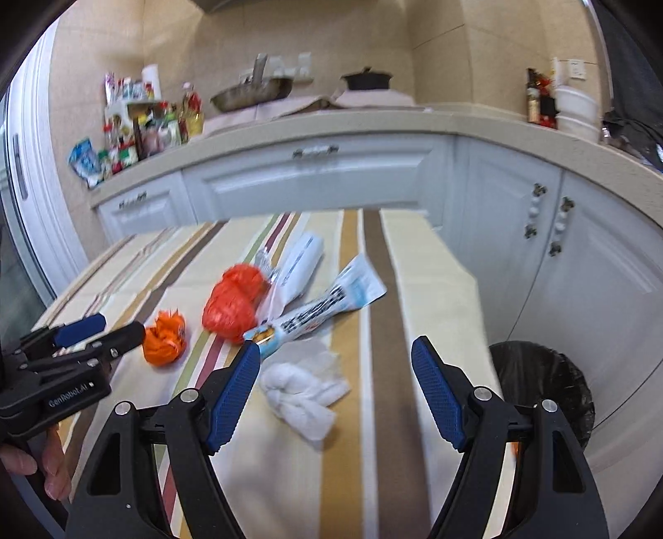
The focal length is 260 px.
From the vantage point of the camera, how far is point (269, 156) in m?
0.603

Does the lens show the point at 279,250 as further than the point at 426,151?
No

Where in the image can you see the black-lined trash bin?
[546, 390]

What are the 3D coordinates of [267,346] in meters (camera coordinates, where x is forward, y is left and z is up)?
(0.171, 0.048, -0.047)

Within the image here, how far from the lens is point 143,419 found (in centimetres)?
6.1

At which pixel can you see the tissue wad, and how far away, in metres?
[302, 393], 0.138 metres

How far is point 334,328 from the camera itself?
0.699 feet

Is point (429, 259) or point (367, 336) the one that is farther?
point (429, 259)

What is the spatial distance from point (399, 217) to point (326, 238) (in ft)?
0.426

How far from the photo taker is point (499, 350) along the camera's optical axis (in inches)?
14.05

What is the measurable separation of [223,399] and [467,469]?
0.078 meters

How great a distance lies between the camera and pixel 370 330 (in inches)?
8.15

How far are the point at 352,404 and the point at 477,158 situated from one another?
0.670 meters

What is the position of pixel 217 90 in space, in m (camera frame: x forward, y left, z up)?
(0.856, 0.551, 0.883)

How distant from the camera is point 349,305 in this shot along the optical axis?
21.8cm

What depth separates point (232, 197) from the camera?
25.85 inches

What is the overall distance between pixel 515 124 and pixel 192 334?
0.629 meters

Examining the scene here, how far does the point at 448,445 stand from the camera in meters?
0.119

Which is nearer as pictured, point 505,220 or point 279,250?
point 279,250
